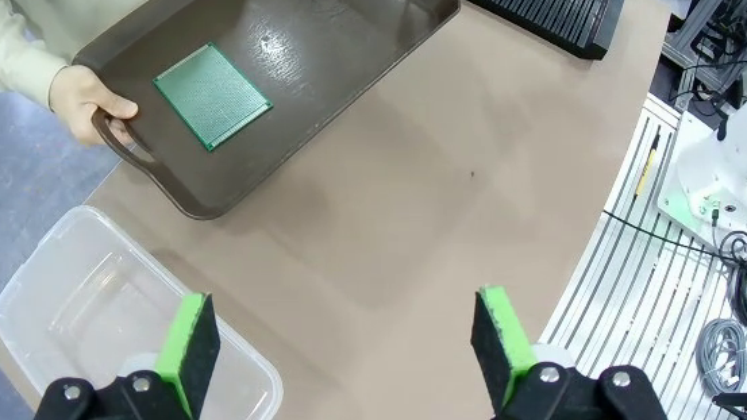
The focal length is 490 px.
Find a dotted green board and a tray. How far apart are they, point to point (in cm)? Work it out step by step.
Dotted green board: at (214, 97), depth ≈ 52.8 cm
Tray: at (312, 22), depth ≈ 57.9 cm
Offset across the image ≈ 14.4 cm
Depth offset = 57.9 - 52.8 = 5.1 cm
Straight-line distance = sqrt(offset across the image^2 + depth offset^2) = sqrt(14.4^2 + 5.1^2) = 15.3 cm
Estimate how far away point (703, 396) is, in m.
0.59
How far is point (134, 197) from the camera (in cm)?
62.1
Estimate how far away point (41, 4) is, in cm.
56.3
